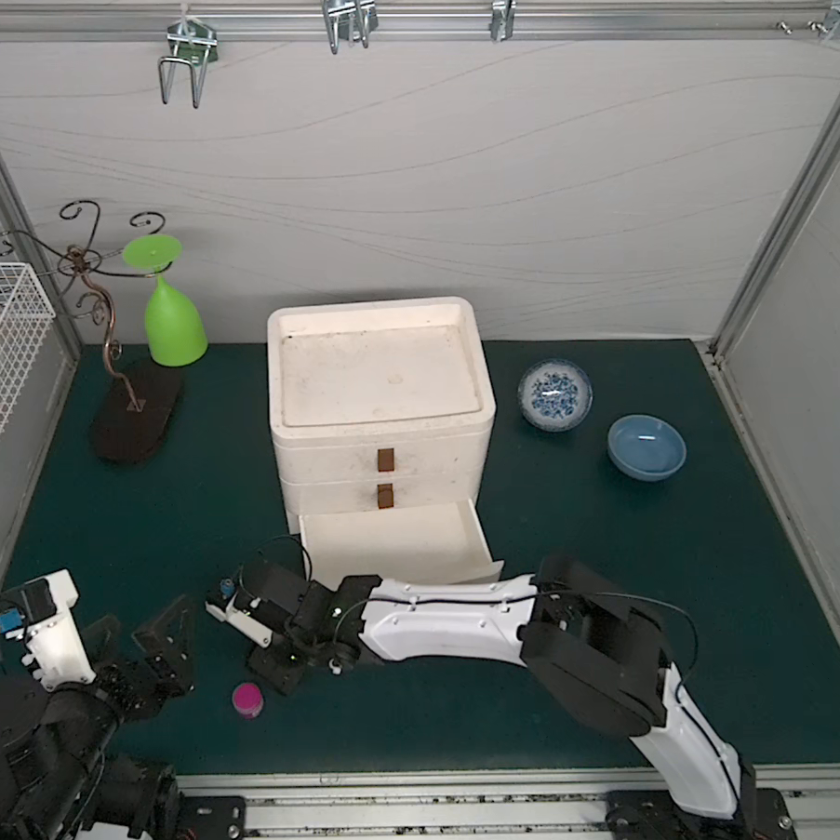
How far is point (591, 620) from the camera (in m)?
0.576
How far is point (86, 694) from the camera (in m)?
0.536
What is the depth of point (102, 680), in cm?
54.1
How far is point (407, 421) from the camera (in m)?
0.810
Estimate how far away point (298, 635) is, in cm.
68.3
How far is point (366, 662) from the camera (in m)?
0.643
